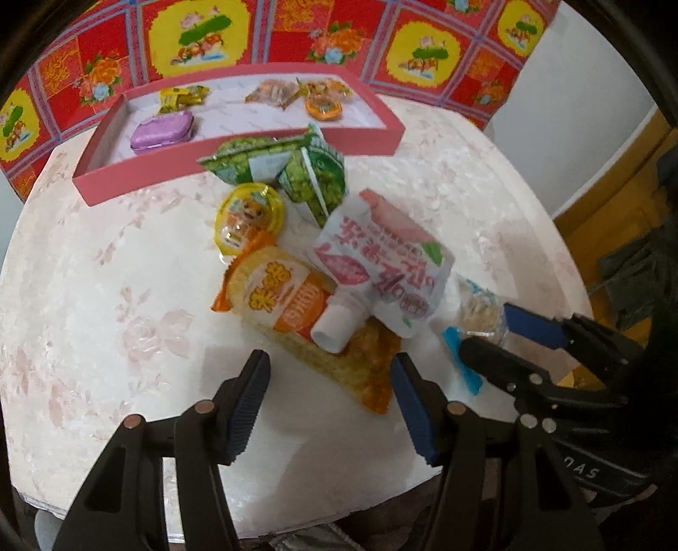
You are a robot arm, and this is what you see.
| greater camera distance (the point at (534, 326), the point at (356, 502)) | the point at (534, 326) |
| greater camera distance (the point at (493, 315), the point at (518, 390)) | the point at (493, 315) |
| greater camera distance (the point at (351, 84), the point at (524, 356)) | the point at (351, 84) |
